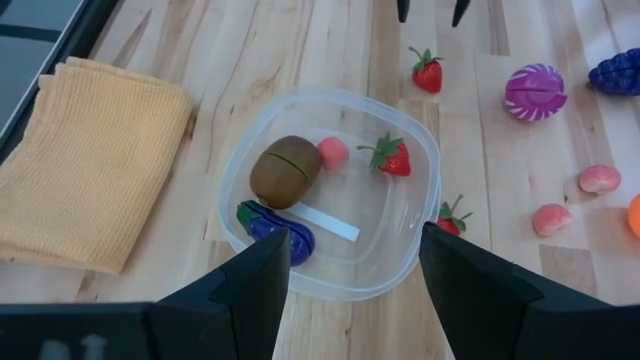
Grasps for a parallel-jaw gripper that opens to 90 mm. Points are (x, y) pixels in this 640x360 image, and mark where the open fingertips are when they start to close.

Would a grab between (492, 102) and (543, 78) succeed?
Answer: Yes

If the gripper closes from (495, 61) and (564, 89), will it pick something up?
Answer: No

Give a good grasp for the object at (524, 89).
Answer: [[496, 79], [561, 123]]

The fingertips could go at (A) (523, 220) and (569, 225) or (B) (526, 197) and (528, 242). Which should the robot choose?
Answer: A

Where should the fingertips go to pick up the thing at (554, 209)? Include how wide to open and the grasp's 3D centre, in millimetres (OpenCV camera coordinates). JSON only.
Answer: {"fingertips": [[520, 220], [571, 224]], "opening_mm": 46, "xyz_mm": [204, 36, 294]}

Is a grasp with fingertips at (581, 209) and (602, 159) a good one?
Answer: Yes

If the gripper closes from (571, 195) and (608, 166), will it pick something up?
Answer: Yes

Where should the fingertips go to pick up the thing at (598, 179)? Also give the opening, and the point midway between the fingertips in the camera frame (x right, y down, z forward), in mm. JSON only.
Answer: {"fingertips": [[575, 163], [611, 204]], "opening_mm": 48, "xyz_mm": [262, 0, 311]}

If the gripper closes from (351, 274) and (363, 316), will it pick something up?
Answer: Yes

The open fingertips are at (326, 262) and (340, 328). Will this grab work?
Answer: Yes

